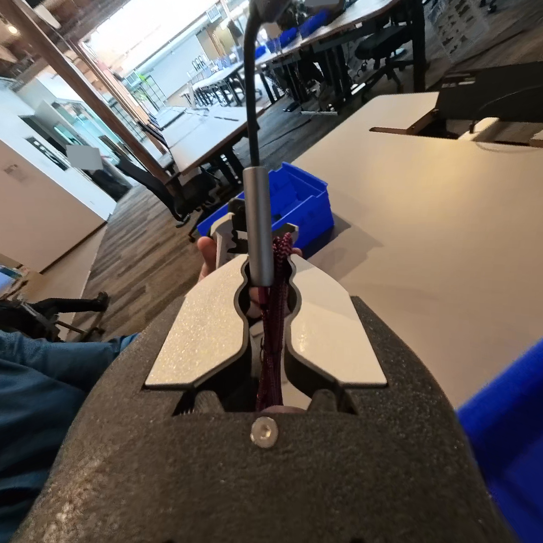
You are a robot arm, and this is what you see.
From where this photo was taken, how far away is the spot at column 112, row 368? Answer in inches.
~2.6 inches
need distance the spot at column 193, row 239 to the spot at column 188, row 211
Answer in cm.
~48.2 centimetres
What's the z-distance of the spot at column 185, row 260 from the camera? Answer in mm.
~2424 millimetres
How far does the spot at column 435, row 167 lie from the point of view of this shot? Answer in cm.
~46.2 centimetres
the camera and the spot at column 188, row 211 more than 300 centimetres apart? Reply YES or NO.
NO
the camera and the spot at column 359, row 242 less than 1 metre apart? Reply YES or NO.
YES
